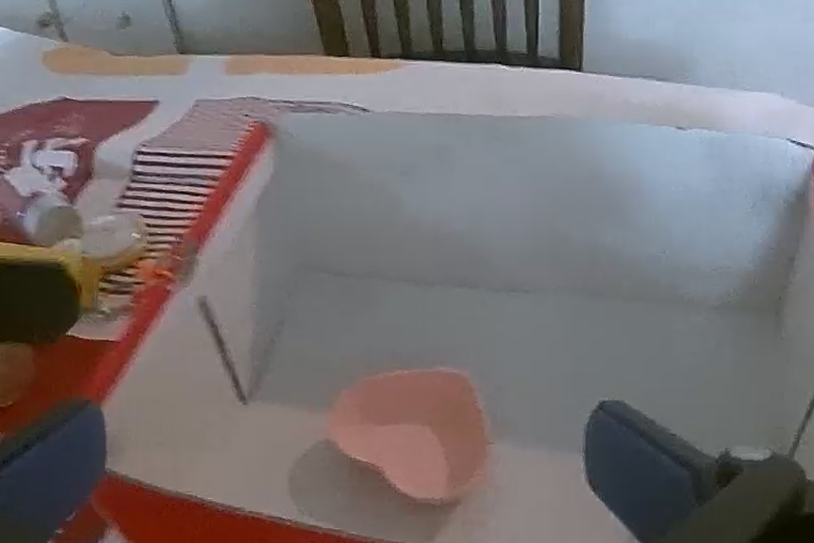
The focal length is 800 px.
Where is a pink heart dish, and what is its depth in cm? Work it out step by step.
Location: (416, 427)
Edge pixels: (329, 436), (488, 436)
Span in the image = 488 - 329 = 159 px
Physical span ≈ 7.1 cm
Distance from the camera = focal length * physical span / span in the image = 800 * 7.1 / 159 = 35.7 cm
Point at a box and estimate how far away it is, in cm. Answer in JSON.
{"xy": [671, 272], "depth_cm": 38.5}
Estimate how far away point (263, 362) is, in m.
0.411
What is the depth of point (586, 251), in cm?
39.6
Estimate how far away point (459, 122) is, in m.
0.374
